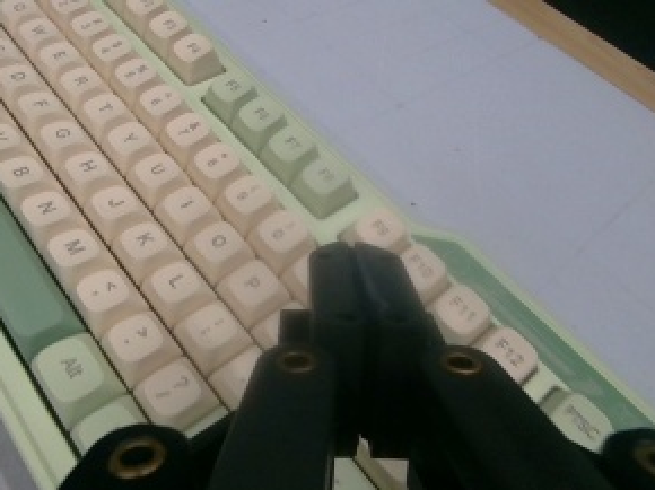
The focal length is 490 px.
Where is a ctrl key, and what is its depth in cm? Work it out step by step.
Location: (80, 385)
Opposite edges: (54, 343), (96, 410)
Apparent span = √((96 − 54)² + (410 − 343)²) = 79 px
Real span ≈ 2.2 cm
Distance from the camera = focal length × real span ÷ apparent span = 490 × 2.2 ÷ 79 = 13.6 cm
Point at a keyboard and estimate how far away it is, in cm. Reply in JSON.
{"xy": [116, 190], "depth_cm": 16.6}
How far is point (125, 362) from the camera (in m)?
0.135
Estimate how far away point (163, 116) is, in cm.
18.5
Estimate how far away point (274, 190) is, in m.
0.180
